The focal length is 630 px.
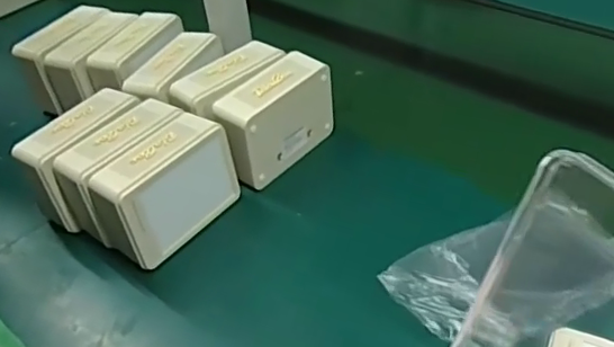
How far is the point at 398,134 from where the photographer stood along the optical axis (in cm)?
81.3

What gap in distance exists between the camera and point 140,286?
2.055 ft

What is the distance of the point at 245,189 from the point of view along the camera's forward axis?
0.701 metres

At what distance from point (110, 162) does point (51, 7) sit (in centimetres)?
68.0

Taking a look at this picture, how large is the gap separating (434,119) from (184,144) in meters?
0.366

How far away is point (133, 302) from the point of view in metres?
0.613

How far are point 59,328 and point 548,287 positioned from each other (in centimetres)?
46.1

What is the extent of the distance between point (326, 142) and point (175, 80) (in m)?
0.196

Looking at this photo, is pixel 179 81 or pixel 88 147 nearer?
pixel 88 147

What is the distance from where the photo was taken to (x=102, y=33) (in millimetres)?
828

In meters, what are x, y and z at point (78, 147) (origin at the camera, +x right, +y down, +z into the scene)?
(-0.229, -0.026, 0.630)

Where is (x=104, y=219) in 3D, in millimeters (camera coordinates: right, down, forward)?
(-201, 45, 622)

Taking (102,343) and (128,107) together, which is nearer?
(102,343)

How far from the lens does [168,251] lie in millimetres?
646

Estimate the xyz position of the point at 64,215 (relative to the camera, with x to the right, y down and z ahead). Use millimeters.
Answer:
(-251, 44, 652)

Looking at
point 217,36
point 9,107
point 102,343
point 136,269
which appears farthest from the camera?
point 9,107

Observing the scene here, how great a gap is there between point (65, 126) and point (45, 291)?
168mm

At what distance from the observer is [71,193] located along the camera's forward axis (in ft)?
2.091

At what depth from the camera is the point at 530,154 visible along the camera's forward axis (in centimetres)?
80.1

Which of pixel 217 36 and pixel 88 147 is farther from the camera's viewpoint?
pixel 217 36

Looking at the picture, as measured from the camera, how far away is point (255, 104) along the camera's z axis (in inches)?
26.07

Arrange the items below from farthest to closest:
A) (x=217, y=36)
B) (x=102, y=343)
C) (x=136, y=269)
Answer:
(x=217, y=36), (x=136, y=269), (x=102, y=343)

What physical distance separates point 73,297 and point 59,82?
31.4 centimetres
